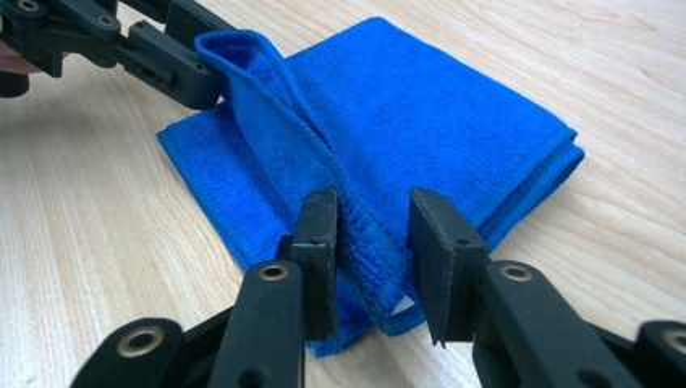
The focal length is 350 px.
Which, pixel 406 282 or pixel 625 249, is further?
pixel 625 249

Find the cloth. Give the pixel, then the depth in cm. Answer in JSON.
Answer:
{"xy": [421, 105], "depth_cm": 16.7}

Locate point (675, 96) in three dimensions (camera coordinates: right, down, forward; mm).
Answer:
(180, -53, 189)

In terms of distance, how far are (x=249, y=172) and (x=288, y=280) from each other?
108 mm

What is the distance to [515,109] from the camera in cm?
15.5

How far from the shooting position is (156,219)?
0.544 ft

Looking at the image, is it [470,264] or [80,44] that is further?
[80,44]

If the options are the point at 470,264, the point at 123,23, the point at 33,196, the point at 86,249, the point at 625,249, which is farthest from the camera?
the point at 123,23

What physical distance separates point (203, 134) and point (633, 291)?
0.194 m

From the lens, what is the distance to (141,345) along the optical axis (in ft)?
0.180

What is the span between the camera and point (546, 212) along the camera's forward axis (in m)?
0.151

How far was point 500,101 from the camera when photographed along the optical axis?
159mm

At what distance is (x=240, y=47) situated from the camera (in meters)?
0.163

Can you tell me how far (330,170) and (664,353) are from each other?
0.257 ft

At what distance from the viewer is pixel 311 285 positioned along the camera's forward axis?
0.071 m

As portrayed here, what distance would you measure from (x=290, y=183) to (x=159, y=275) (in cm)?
7.3

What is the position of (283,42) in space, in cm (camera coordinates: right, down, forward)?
(-4.3, -11.0, 25.6)

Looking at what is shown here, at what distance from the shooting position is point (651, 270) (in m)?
0.132
